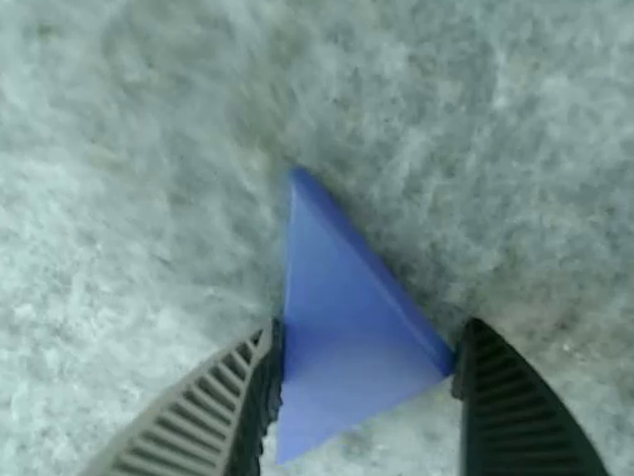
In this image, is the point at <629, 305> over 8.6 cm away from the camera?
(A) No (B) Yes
(B)
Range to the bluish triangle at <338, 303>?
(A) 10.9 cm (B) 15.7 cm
(A)
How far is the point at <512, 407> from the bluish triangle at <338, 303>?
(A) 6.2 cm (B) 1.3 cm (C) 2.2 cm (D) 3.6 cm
(D)
